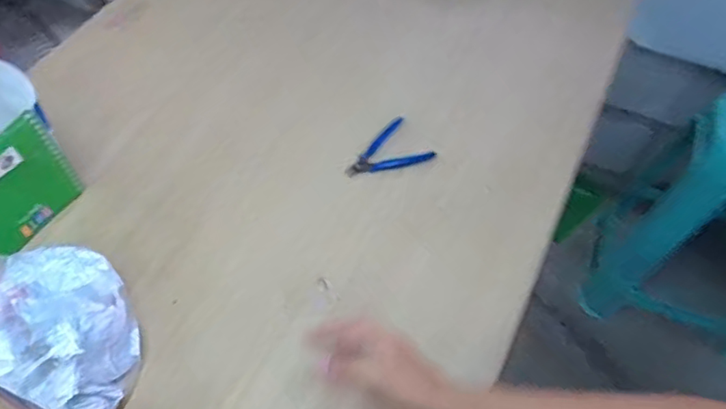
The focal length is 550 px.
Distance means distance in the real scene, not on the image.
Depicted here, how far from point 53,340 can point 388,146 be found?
50.2 cm

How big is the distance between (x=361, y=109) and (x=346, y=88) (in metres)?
0.04

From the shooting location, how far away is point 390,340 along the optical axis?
0.49m

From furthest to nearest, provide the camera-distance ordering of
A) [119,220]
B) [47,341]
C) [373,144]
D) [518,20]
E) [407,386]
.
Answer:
[518,20], [373,144], [119,220], [47,341], [407,386]

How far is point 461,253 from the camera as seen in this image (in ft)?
2.36

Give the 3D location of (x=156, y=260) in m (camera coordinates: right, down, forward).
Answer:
(-0.262, 0.071, 0.671)

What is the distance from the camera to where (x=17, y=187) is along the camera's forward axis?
0.65 m

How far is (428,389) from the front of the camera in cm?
45.6

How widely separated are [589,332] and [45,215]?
1.66 m

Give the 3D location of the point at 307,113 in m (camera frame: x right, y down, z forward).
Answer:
(-0.083, -0.133, 0.811)

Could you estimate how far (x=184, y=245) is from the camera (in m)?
0.69

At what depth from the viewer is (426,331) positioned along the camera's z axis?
2.082ft

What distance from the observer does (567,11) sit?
1.11 m

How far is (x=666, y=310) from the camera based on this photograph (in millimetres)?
1642

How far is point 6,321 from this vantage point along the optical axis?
1.806 feet

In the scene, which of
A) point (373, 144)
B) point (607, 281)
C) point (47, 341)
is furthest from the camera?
point (607, 281)

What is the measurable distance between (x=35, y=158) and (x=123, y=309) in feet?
0.78

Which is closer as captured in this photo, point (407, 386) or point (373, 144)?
point (407, 386)

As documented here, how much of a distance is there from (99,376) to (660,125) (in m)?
1.79

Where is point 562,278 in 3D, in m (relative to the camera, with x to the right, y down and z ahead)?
(0.624, 0.239, 1.759)

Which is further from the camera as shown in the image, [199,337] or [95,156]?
[95,156]

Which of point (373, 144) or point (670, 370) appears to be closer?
point (373, 144)

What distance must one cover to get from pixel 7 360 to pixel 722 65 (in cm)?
207.6
